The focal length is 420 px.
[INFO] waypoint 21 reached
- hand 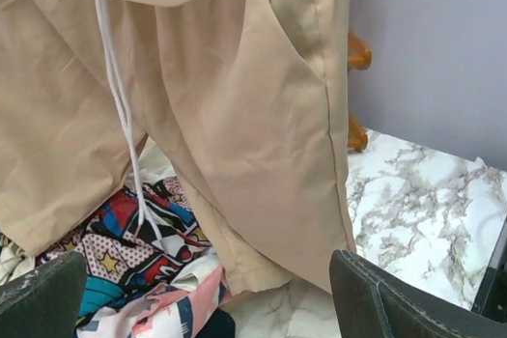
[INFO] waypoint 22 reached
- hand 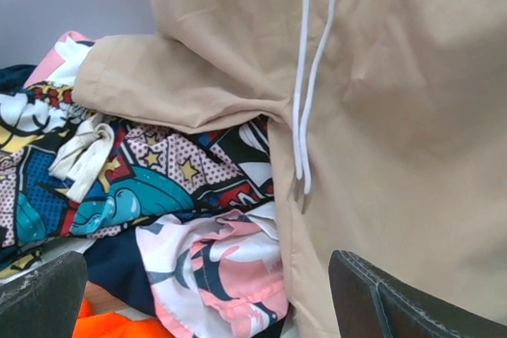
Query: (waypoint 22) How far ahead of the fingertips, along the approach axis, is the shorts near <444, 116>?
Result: 6.6 inches
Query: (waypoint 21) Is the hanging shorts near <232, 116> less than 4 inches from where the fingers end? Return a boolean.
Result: false
